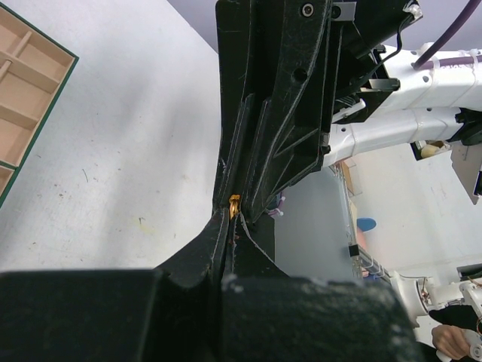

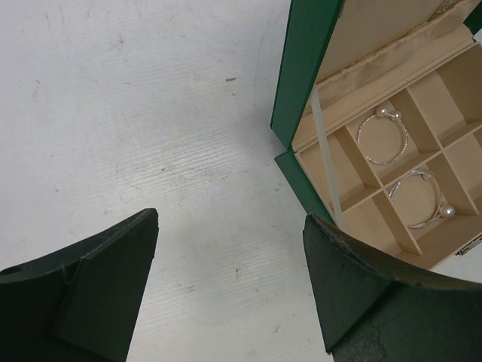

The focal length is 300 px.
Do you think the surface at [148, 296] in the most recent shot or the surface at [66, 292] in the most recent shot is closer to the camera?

The surface at [66, 292] in the most recent shot.

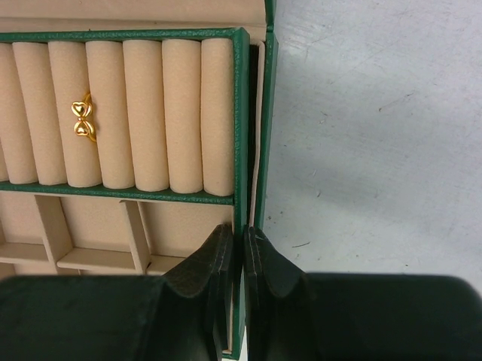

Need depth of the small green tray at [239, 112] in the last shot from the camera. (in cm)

11 centimetres.

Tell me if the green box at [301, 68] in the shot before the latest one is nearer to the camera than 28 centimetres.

Yes.

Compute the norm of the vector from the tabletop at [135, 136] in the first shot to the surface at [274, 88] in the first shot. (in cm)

26 centimetres.

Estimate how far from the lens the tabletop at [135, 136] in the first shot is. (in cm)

37 centimetres.

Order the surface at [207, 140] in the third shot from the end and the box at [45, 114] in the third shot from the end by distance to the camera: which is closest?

The box at [45, 114] in the third shot from the end.

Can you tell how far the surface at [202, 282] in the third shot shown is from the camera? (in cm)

7 centimetres.

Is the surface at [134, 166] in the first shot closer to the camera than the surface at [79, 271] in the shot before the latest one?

No.

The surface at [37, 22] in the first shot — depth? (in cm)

31 centimetres.

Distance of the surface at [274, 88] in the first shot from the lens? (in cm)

16 centimetres.

